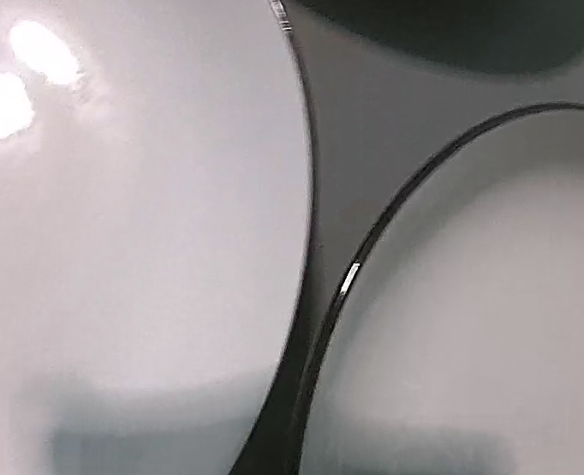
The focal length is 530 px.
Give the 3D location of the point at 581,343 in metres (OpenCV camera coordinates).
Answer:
(0.088, 0.028, 0.139)

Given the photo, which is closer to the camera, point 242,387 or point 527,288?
point 242,387

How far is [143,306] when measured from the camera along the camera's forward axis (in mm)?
110

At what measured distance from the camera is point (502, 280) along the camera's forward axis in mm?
131

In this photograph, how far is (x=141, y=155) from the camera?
0.380ft

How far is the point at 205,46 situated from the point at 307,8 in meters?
0.033

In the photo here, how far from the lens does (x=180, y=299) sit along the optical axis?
110mm

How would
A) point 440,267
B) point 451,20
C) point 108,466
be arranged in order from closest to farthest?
point 108,466, point 440,267, point 451,20

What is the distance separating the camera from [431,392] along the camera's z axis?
0.124 m

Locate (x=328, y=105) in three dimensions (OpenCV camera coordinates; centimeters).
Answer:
(0.9, -3.4, 13.0)

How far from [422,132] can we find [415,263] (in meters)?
0.039

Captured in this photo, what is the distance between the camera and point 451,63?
143 mm

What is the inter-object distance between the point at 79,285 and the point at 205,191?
0.111ft

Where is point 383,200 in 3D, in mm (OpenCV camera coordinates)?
(22, -10, 130)

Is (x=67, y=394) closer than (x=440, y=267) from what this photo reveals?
Yes

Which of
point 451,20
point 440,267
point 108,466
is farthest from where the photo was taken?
point 451,20

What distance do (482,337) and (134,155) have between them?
3.84 inches

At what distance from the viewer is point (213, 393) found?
0.344ft

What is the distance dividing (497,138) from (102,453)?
0.364ft

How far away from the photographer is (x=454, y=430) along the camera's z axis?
126 millimetres

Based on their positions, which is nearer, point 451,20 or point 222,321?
point 222,321

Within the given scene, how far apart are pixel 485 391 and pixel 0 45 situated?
0.155 metres

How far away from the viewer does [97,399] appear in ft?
0.341
